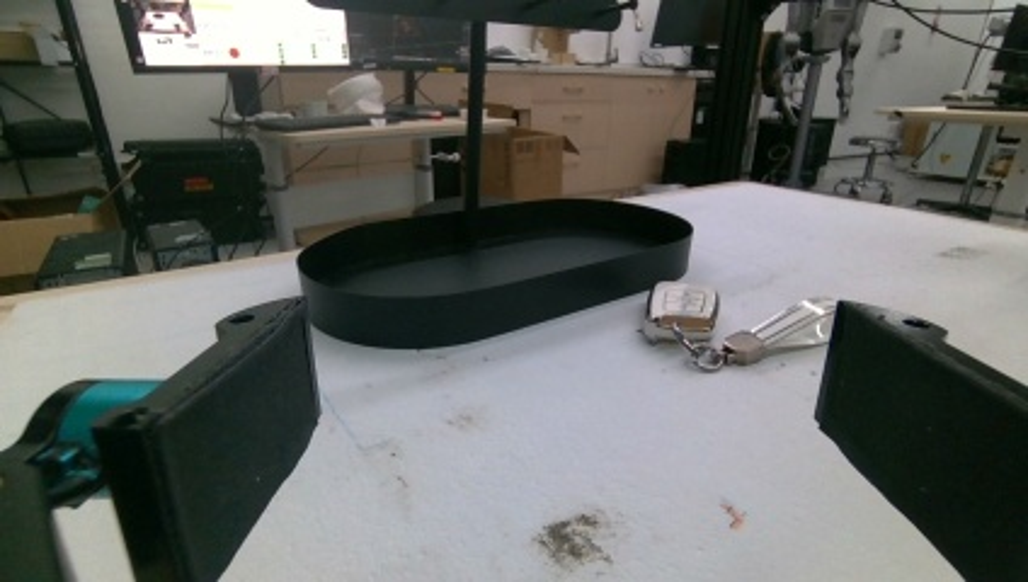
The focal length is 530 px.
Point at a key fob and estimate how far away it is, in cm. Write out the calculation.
Location: (680, 304)
Edge pixels: (649, 308), (713, 320)
Span in pixels = sqrt((713 - 649)^2 + (320 - 308)^2) = 65 px
Real span: about 3.4 cm
Depth = focal length * real span / span in pixels = 530 * 3.4 / 65 = 27.7 cm
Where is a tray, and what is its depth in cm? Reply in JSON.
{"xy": [440, 280], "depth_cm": 37.3}
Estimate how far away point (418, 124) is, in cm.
152.6
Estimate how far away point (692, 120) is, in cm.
339.9
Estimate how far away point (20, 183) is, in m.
2.183
